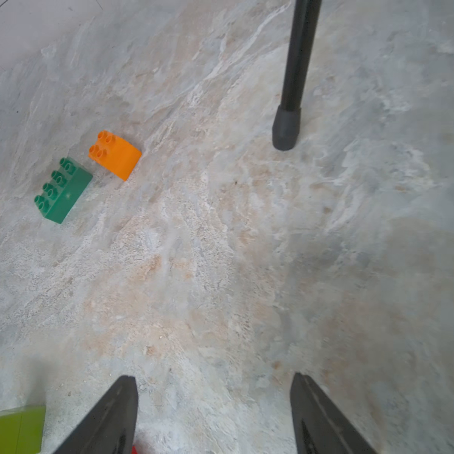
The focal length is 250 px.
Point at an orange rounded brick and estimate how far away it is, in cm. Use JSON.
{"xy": [113, 153], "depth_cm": 24.9}
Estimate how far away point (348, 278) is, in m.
0.15
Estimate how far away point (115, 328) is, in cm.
21.3
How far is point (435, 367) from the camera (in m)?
0.12
